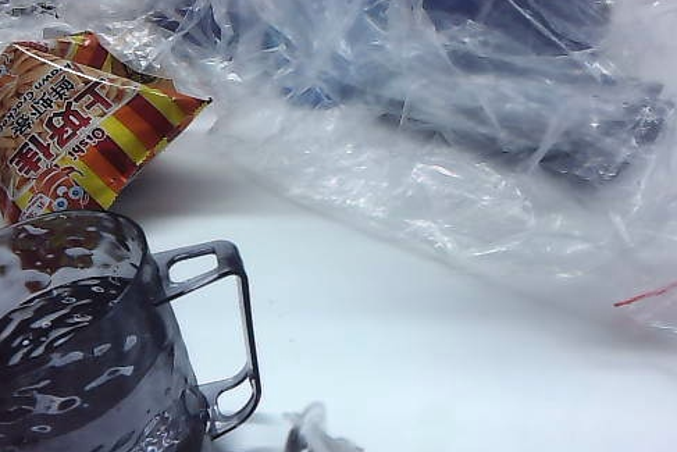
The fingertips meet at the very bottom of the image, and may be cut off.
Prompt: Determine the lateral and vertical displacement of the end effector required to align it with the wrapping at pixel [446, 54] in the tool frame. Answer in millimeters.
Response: 82 mm to the right / 44 mm down.

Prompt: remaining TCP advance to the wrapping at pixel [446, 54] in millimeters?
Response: Roughly 286 mm.

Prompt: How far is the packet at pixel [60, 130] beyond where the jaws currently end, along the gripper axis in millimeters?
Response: Roughly 287 mm.

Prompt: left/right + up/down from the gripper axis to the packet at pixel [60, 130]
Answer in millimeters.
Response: 151 mm to the left / 95 mm down.

